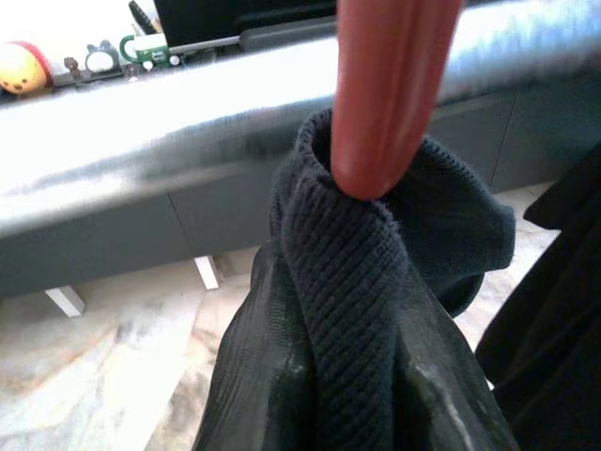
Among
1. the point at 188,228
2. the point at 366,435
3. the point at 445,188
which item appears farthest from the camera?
the point at 188,228

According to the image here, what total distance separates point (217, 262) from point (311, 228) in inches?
40.71

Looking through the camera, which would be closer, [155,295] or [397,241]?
[397,241]

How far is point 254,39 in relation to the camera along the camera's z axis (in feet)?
2.372

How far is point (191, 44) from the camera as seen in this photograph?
31.72 inches

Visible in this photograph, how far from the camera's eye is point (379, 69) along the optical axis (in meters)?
0.054

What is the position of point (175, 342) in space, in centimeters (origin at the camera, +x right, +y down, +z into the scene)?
(-30.6, 28.1, 89.2)

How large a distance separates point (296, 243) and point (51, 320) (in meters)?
1.137

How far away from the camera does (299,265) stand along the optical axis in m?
0.060

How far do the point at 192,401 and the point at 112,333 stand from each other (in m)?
0.289

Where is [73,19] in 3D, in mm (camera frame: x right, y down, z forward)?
(-521, -462, 847)

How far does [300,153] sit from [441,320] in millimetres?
38

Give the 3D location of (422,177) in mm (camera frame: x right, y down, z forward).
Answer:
(25, -10, 80)

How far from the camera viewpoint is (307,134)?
6.6 centimetres

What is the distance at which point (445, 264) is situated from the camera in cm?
9.8

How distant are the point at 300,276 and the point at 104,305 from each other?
3.531 feet

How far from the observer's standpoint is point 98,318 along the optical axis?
3.129ft

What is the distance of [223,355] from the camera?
69mm

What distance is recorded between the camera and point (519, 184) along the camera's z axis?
88.1 cm

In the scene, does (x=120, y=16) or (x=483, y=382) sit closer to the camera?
(x=483, y=382)

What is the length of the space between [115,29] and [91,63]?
9.8cm

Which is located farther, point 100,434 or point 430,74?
point 100,434

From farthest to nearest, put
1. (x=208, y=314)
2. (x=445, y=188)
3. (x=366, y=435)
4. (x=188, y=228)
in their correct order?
(x=208, y=314) → (x=188, y=228) → (x=445, y=188) → (x=366, y=435)
